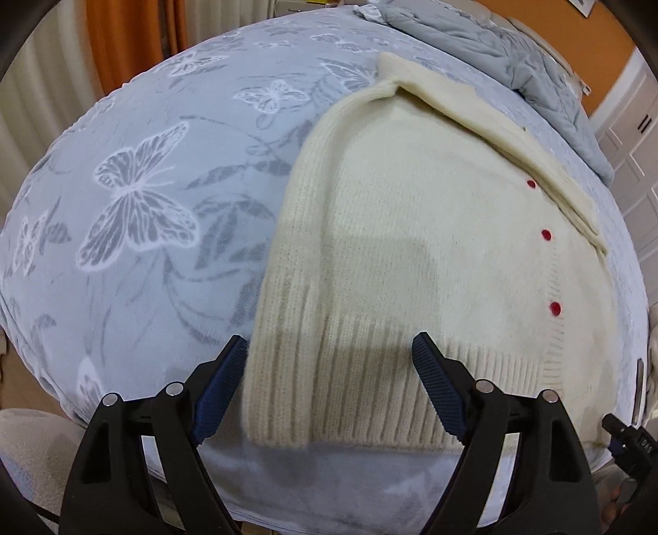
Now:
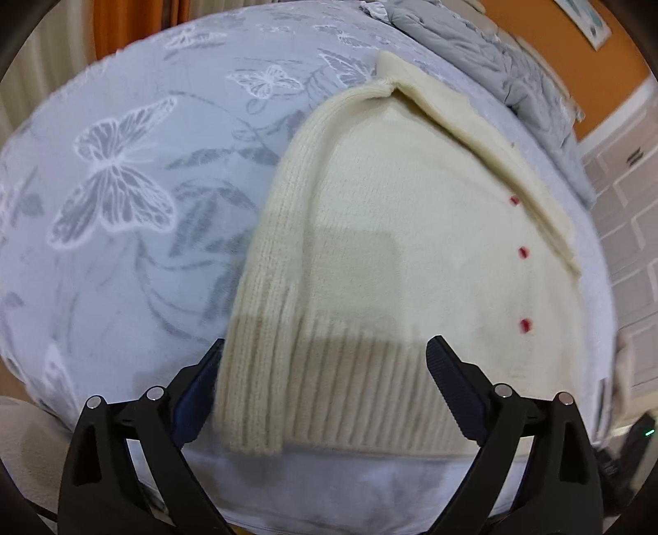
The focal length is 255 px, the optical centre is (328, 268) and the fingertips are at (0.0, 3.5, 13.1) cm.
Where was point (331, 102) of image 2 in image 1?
[335, 108]
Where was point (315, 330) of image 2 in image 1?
[341, 328]
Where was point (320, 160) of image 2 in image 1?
[331, 165]
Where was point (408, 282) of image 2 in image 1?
[431, 275]
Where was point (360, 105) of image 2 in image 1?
[365, 107]
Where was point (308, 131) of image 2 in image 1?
[316, 139]
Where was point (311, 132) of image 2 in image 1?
[318, 139]
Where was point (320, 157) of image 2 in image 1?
[330, 162]
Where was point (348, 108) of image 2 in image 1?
[353, 112]
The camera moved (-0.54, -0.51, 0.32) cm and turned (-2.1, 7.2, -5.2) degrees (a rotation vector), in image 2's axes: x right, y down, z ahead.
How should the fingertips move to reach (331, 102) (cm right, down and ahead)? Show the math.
Match in image 1: (335, 108)
Lens distortion: too large to triangulate
Estimated depth ≈ 16.0 cm
Right of the camera ≈ 0.2 cm
Down from the camera ≈ -12.3 cm
Offset = (right, down, depth) − fingertips = (0.2, -12.3, 16.0) − (0.0, 3.5, 13.1) = (0.2, -15.8, 2.9) cm
Between the fingers? no
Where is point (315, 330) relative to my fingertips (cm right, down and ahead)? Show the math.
Match in image 1: (341, 328)
Lens distortion: small
With the camera's turn undone = (341, 328) rotated by (2.1, -7.2, 5.2) degrees = (304, 318)
Shift in y = 318 − 330 = -12 px
Pixels from centre = 318 − 268 = 50 px
Depth = (focal length × move down − pixels from centre × move ahead) / shift = (255 × (-0.51) − 50 × 0.32) / (-12) = (-130.05 − 16) / (-12) = -146.05 / (-12) = 12.2 cm
Right of the camera = (x − centre x) × depth / focal length = (315 − 328) × 12.2 / 255 = -0.6 cm
Down from the camera = (y − centre y) × depth / focal length = (330 − 268) × 12.2 / 255 = 3.0 cm
Offset = (right, down, depth) − fingertips = (-0.6, 3.0, 12.2) − (0.0, 3.5, 13.1) = (-0.6, -0.5, -0.9) cm
Between the fingers? yes
